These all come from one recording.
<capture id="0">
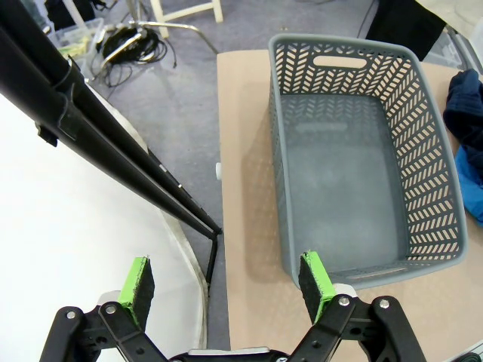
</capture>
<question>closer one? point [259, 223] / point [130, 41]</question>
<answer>point [259, 223]</answer>
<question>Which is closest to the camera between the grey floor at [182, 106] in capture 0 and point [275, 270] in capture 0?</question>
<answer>point [275, 270] in capture 0</answer>
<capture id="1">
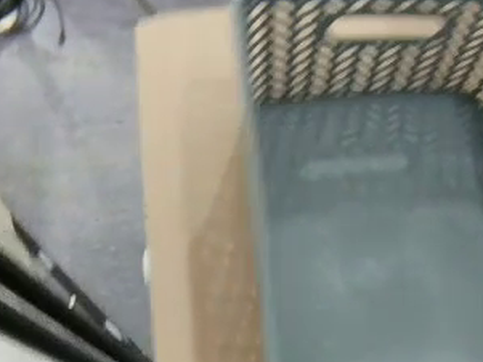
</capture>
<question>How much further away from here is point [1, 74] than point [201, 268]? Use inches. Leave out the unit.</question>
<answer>45.9</answer>
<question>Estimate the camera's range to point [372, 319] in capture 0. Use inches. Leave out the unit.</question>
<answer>3.4</answer>
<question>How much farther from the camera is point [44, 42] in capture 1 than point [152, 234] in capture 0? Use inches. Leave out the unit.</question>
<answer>32.9</answer>
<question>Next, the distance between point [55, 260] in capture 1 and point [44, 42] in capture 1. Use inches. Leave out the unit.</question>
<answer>26.8</answer>
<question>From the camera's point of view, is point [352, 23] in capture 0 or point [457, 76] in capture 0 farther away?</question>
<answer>point [352, 23] in capture 0</answer>
